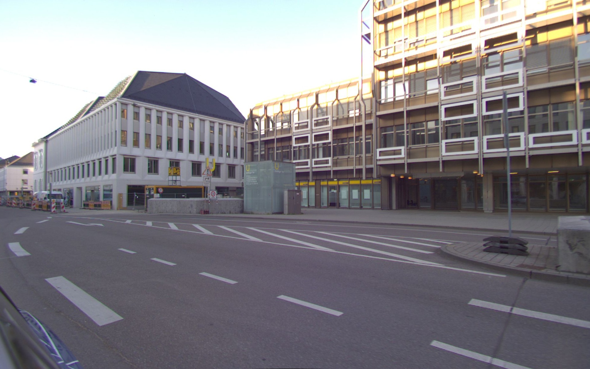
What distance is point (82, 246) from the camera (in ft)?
28.2

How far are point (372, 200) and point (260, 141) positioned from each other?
1526 cm

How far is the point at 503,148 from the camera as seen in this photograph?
20.0 metres

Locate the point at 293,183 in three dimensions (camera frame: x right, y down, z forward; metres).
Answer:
(0.30, -0.03, 25.59)

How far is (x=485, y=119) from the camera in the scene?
21920mm

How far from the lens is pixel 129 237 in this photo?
33.9 ft

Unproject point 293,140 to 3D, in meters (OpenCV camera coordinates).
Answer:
(0.30, -4.60, 33.83)

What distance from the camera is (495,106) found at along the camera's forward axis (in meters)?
21.3

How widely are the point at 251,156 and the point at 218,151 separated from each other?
35.2 ft

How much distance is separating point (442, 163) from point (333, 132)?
11869 millimetres

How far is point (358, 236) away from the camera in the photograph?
33.9ft

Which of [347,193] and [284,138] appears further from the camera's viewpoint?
[284,138]

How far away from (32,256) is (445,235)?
12515 mm

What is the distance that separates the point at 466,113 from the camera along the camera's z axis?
22288mm

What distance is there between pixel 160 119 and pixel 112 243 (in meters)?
36.1

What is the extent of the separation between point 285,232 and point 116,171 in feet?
107

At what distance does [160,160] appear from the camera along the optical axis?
40835 millimetres

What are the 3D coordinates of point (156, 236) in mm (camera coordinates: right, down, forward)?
(-4548, 1747, 10436)

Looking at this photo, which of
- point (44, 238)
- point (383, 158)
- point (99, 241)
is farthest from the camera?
point (383, 158)

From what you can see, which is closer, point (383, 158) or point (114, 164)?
point (383, 158)

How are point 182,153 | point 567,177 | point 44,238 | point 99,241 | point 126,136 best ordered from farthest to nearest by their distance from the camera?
point 182,153 > point 126,136 > point 567,177 > point 44,238 > point 99,241

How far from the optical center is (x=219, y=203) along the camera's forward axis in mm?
24425

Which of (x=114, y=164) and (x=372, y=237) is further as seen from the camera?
(x=114, y=164)
